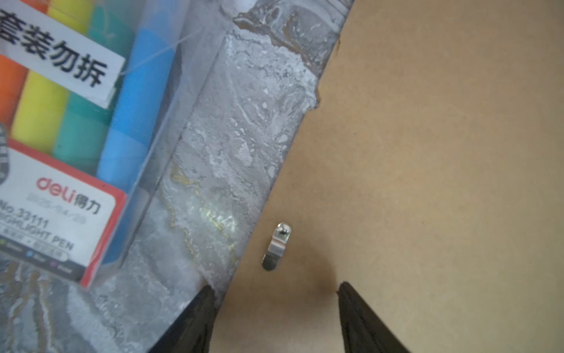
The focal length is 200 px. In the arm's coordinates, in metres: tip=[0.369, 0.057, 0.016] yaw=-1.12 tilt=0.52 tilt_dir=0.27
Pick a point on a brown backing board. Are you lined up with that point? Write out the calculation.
Brown backing board: at (418, 194)
Where the gripper would land: (273, 287)
Offset right in the picture ≈ 0.081 m
Offset up in the picture ≈ 0.044 m
Picture right, in the arm's axes = (cos(yaw), sin(yaw)) = (cos(-1.12), sin(-1.12)) = (0.436, -0.900)
Picture up, in the arm's axes = (-sin(yaw), cos(yaw)) = (0.900, 0.436)
Move = offset right × picture right + offset up × picture up = 0.081 × (0.436, -0.900) + 0.044 × (0.900, 0.436) = (0.075, -0.054) m
Target = tip + move = (0.369, 0.057) + (0.075, -0.054) = (0.444, 0.003) m
Length of the move = √(0.075² + (-0.054)²) = 0.092 m
Lined up (within 0.02 m)? 0.092 ≥ 0.02, so no
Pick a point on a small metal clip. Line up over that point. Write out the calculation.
Small metal clip: at (283, 231)
Where the gripper would land: (273, 287)
Offset right in the picture ≈ 0.005 m
Offset up in the picture ≈ 0.026 m
Picture right, in the arm's axes = (cos(yaw), sin(yaw)) = (cos(-1.12), sin(-1.12)) = (0.436, -0.900)
Picture up, in the arm's axes = (-sin(yaw), cos(yaw)) = (0.900, 0.436)
Move = offset right × picture right + offset up × picture up = 0.005 × (0.436, -0.900) + 0.026 × (0.900, 0.436) = (0.026, 0.007) m
Target = tip + move = (0.369, 0.057) + (0.026, 0.007) = (0.395, 0.064) m
Length of the move = √(0.026² + 0.007²) = 0.027 m
Already lined up (within 0.02 m)? 0.027 ≥ 0.02, so no
